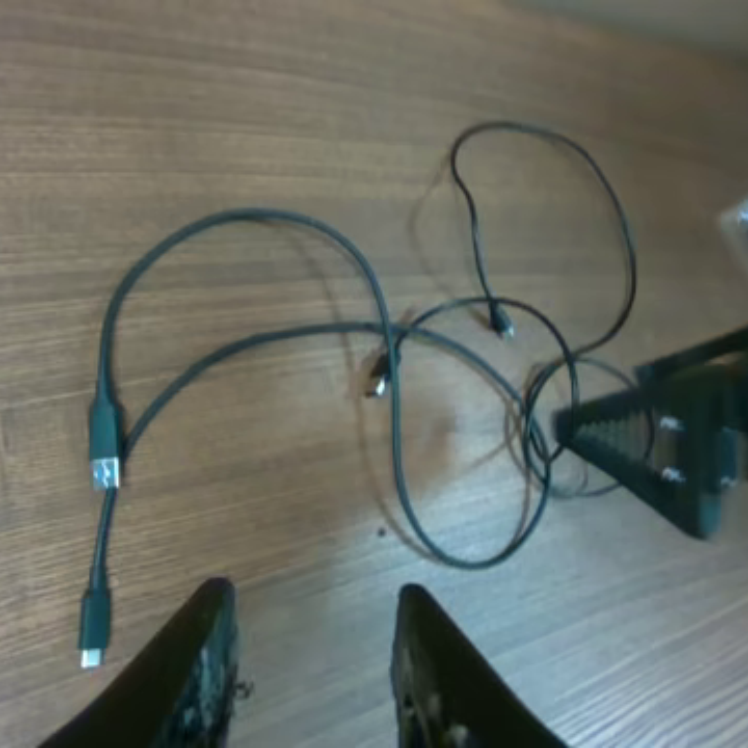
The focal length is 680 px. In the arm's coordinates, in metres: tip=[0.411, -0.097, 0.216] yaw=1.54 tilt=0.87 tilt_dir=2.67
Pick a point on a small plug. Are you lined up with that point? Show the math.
Small plug: pixel (94, 630)
Spot straight below the gripper: (76, 591)
Offset right in the picture ~ 0.008 m
Offset up in the picture ~ -0.016 m
Picture right, in the arm's axes = (cos(yaw), sin(yaw)) = (cos(1.54), sin(1.54)) = (0.031, 1.000)
Picture up, in the arm's axes = (-sin(yaw), cos(yaw)) = (-1.000, 0.031)
Move = offset right * picture right + offset up * picture up = 0.008 * (0.031, 1.000) + (-0.016) * (-1.000, 0.031) = (0.016, 0.008) m
Goal = tip + move = (0.411, -0.097) + (0.016, 0.008) = (0.427, -0.089) m
Length of the move = sqrt(0.016**2 + 0.008**2) = 0.018 m
Lined up (within 0.02 m)? 0.018 < 0.02, so yes
